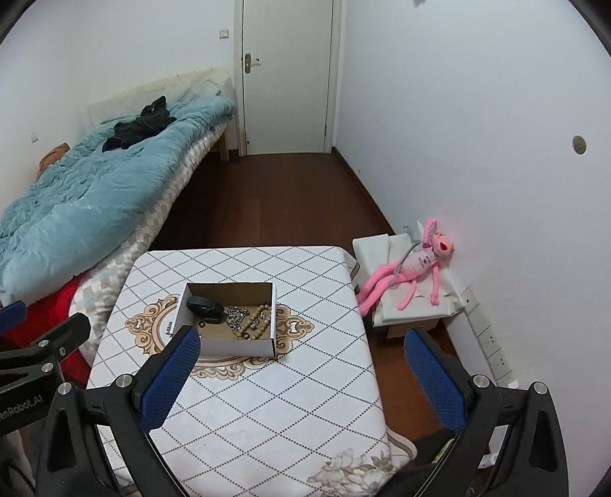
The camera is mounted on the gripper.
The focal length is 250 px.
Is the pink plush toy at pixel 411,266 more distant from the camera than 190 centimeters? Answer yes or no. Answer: no
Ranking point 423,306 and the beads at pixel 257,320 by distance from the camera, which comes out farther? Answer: Point 423,306 is the more distant one.
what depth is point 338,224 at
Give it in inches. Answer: 58.7 inches.
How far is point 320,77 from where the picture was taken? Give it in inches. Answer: Roughly 73.1 inches from the viewpoint.
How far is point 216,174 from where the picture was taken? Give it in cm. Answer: I'd estimate 197.4 centimeters.
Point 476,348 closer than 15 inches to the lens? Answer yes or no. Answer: no
